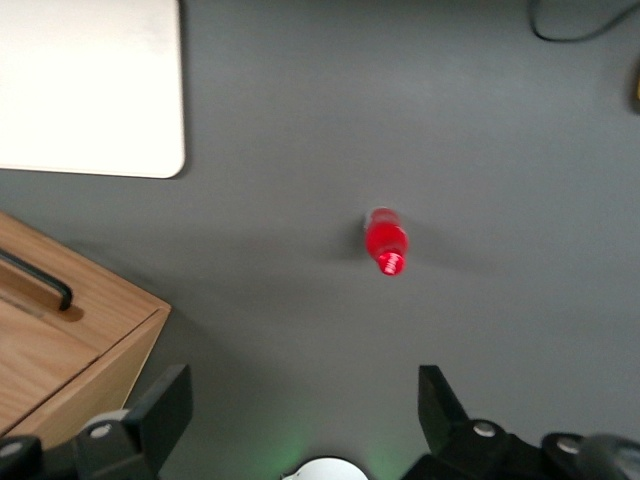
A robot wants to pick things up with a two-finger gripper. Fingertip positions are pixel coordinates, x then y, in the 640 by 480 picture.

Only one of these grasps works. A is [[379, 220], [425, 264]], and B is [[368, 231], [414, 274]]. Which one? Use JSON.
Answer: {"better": "B", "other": "slips"}

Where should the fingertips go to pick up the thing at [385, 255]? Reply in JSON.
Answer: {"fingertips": [[356, 254], [422, 259]]}

